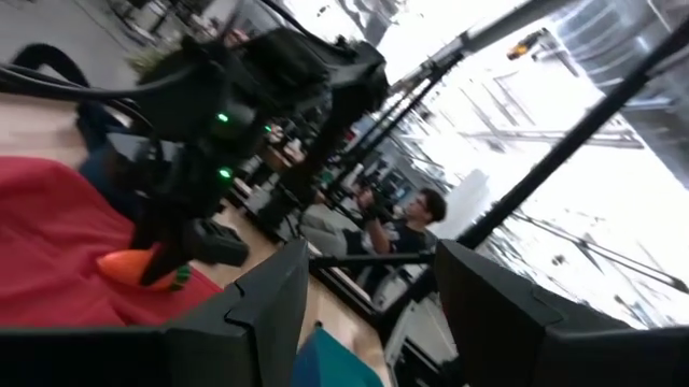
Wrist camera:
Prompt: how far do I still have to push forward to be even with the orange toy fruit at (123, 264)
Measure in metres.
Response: 0.194 metres

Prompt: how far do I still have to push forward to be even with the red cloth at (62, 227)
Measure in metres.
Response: 0.210 metres

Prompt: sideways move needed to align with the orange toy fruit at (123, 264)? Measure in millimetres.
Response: left 227 millimetres

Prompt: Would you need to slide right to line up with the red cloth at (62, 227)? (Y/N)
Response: N

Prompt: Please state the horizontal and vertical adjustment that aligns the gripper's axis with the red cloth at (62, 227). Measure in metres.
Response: left 0.288 metres and down 0.088 metres

